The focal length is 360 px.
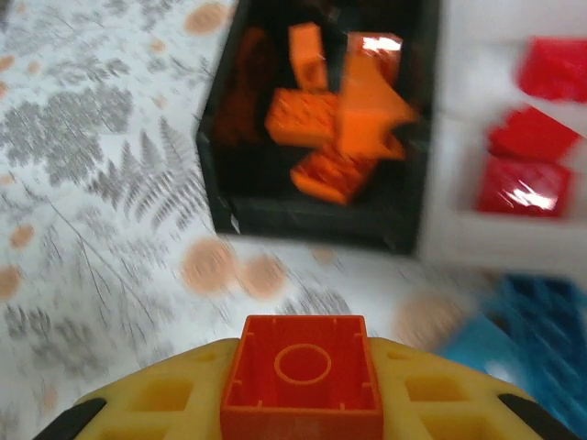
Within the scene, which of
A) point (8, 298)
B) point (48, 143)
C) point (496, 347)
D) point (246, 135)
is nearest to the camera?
point (496, 347)

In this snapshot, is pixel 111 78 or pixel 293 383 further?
pixel 111 78

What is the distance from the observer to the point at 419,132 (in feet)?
0.52

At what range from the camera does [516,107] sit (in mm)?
218

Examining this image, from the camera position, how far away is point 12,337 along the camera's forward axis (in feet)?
0.87

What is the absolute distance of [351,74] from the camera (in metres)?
0.22

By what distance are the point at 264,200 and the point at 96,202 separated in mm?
167

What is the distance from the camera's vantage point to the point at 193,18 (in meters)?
0.34

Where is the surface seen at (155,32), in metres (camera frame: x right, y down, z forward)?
(-0.137, -0.182, 0.344)

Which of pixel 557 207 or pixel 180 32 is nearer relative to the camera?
pixel 557 207

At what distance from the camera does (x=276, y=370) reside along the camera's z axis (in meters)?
0.08

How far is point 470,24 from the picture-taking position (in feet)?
0.87

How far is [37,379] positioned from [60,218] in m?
0.12

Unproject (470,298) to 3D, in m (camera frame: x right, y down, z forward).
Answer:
(0.099, 0.045, 0.203)

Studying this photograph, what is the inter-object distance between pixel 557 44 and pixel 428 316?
0.18 metres

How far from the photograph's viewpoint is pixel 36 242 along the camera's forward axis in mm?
290

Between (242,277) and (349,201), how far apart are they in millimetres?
89
